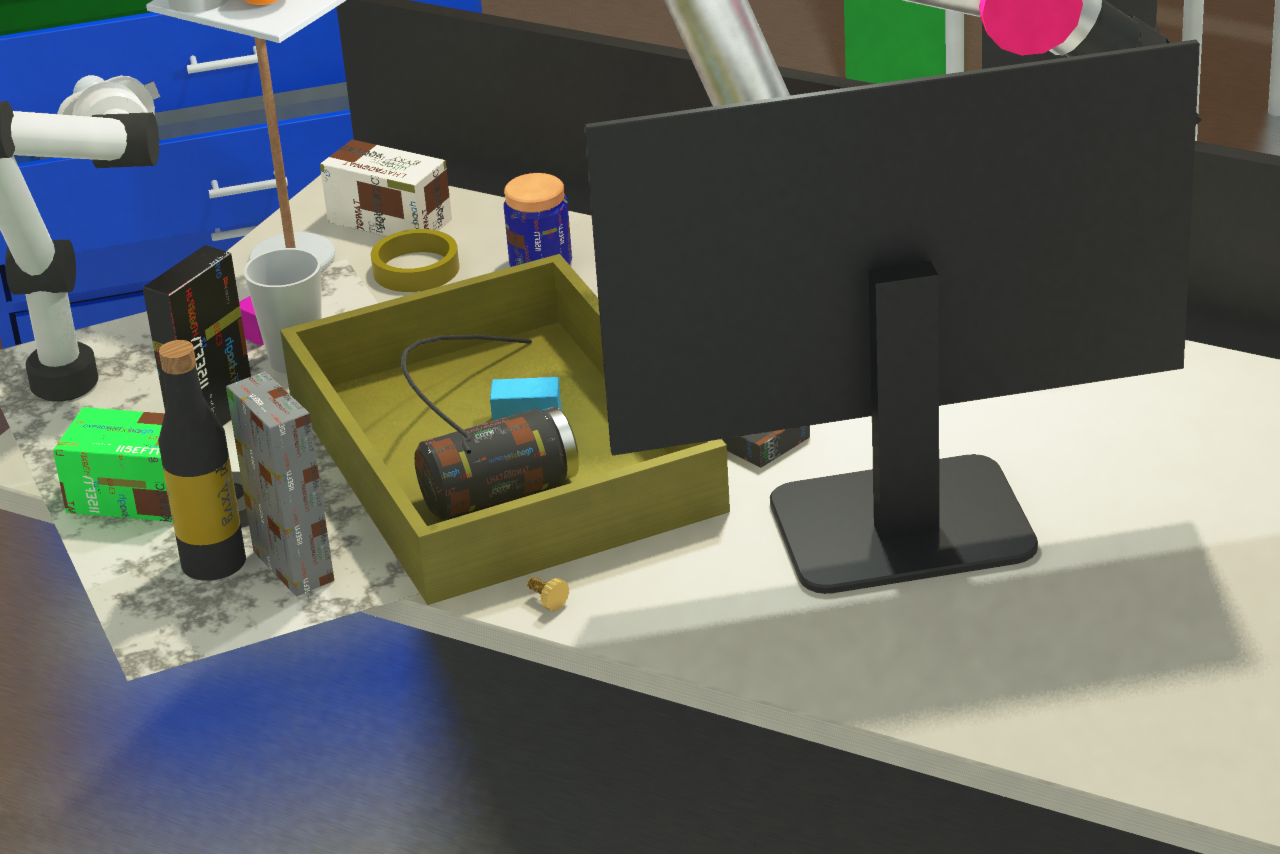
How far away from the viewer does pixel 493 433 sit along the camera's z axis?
8.789 feet

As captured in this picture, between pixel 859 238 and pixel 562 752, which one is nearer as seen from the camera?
pixel 859 238

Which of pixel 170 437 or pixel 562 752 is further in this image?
pixel 562 752

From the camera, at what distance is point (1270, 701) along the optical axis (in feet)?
7.902

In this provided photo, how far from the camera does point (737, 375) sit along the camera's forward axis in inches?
99.34

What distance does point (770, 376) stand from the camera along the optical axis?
2530mm

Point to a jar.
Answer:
(496, 461)

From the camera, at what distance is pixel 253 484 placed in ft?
8.552

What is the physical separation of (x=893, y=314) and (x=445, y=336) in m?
0.545

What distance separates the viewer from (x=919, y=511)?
2605 millimetres

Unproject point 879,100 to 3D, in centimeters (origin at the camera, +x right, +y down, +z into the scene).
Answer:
(19.9, -27.1, 240.2)

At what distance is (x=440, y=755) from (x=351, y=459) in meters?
0.767

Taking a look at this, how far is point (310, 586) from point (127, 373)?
1.479 ft

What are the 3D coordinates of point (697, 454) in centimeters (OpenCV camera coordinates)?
(5.2, 2.5, 263.4)

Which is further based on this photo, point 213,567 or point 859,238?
point 213,567

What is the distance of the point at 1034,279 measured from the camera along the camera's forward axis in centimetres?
252.5

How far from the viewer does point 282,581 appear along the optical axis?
263.3 cm

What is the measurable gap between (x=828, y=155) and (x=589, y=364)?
555 millimetres
